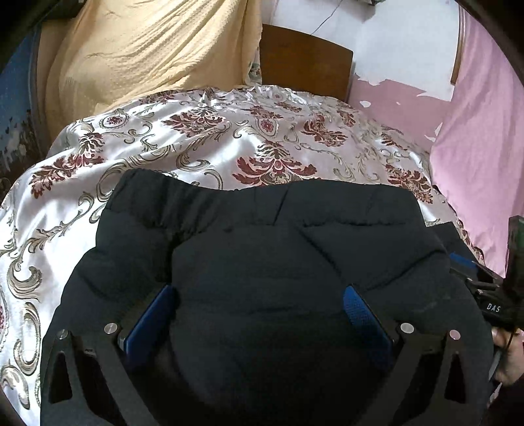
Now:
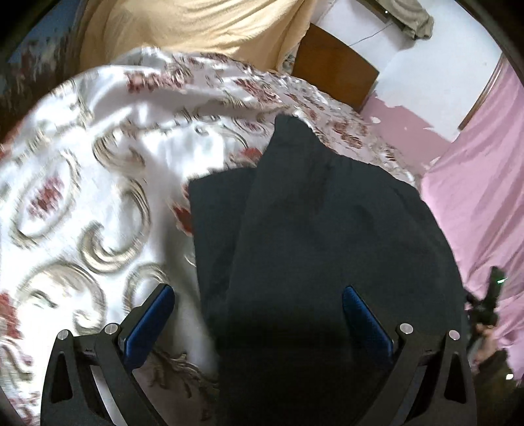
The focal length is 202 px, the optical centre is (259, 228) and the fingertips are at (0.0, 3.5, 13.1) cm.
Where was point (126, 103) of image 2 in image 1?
[38, 208]
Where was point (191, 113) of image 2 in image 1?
[94, 194]
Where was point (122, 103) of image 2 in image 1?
[36, 210]
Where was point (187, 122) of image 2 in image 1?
[88, 207]
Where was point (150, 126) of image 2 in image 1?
[56, 227]
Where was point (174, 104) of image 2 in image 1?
[74, 192]
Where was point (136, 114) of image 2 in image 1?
[45, 219]
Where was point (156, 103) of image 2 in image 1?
[61, 197]
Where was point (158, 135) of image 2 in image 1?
[57, 237]
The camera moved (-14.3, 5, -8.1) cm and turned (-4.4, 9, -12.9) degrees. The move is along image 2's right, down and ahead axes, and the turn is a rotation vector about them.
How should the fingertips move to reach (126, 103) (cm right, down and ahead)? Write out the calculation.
In image 1: (38, 208)
Lens distortion: too large to triangulate
Depth ≈ 16.9 cm
Right of the camera ≈ -16.0 cm
Down from the camera ≈ -15.2 cm
Offset = (right, down, depth) − fingertips = (-16.0, -15.2, 16.9) − (0.0, 3.5, 13.1) = (-16.0, -18.7, 3.8) cm
Would closing now pinch that exact spot? no
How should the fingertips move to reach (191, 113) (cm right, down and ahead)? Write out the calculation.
In image 1: (94, 194)
Lens distortion: too large to triangulate
Depth ≈ 24.3 cm
Right of the camera ≈ -9.7 cm
Down from the camera ≈ -16.4 cm
Offset = (right, down, depth) − fingertips = (-9.7, -16.4, 24.3) − (0.0, 3.5, 13.1) = (-9.7, -19.9, 11.2) cm
Would closing now pinch that exact spot? no
